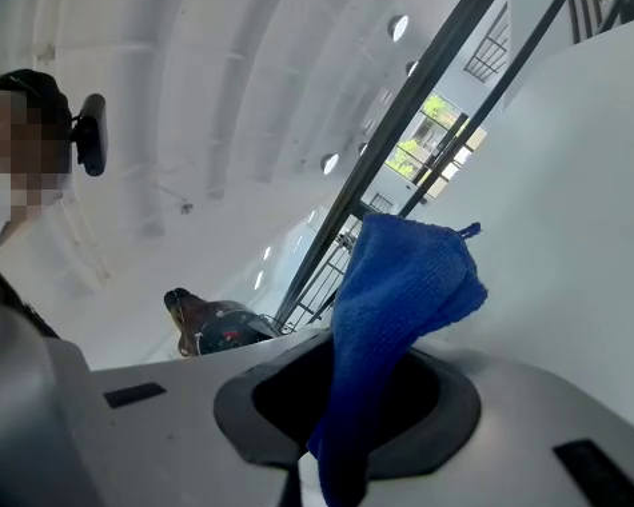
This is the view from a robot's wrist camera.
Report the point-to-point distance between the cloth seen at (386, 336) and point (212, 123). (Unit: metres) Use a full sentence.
Going straight from the cloth seen at (386, 336) to point (212, 123) covers 3.93 m.
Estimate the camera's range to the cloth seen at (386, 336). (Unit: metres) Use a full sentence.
The image puts the cloth seen at (386, 336) at a depth of 0.09 m.
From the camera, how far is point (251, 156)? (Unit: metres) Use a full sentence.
Seen from the camera, point (251, 156) lies at a depth of 4.04 m.
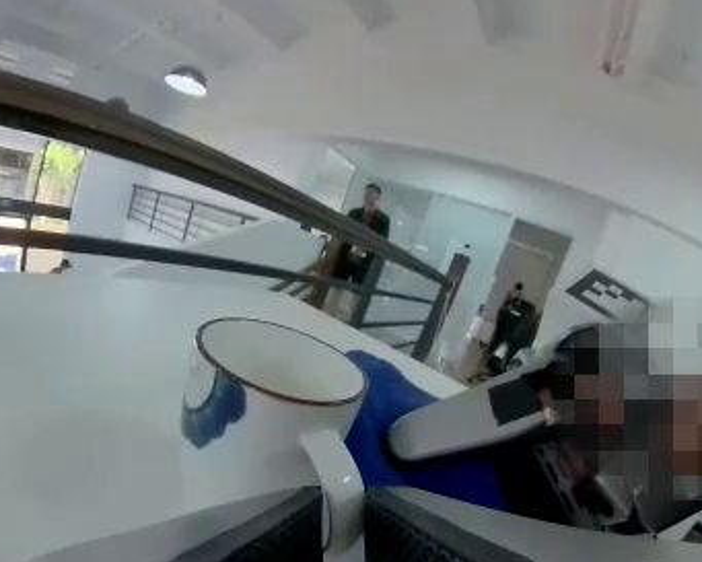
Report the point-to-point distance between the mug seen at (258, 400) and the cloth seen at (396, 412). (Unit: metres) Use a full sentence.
Going straight from the mug seen at (258, 400) to the cloth seen at (396, 412) covers 0.08 m.
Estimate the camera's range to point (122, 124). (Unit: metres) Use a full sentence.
The image puts point (122, 124) at a depth of 0.46 m.
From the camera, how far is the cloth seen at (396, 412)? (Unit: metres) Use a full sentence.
Seen from the camera, the cloth seen at (396, 412) lies at a depth of 0.16 m.
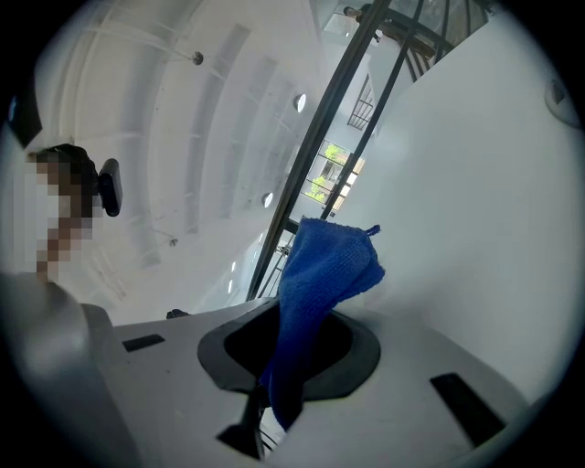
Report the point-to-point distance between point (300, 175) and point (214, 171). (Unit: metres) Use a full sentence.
Going straight from point (300, 175) to point (214, 171) covers 3.80 m.
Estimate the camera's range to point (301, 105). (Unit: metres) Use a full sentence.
The image puts point (301, 105) at a depth of 2.98 m.
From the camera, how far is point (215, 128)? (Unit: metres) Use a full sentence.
Seen from the camera, point (215, 128) lies at a depth of 2.63 m.
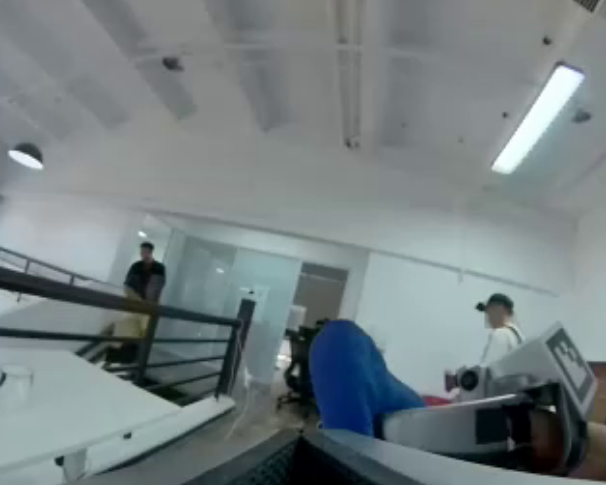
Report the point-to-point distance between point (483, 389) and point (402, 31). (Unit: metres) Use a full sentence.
Going straight from point (483, 389) to point (402, 31) covers 2.91 m.
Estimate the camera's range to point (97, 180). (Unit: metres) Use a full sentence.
The image puts point (97, 180) at a depth of 4.19 m.
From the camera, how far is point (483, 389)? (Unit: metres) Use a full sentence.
Seen from the camera, point (483, 389) lies at a depth of 0.20 m.
